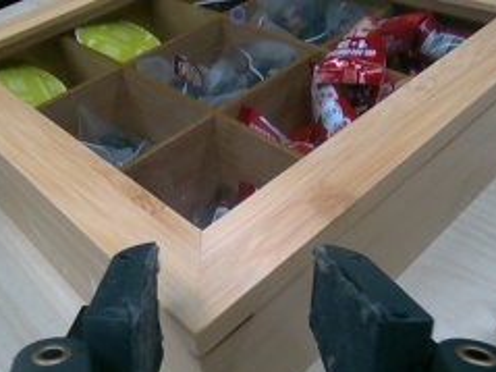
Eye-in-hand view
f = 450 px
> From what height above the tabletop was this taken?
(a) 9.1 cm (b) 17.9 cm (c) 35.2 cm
(b)
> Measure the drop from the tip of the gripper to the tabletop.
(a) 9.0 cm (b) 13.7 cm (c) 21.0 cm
(a)
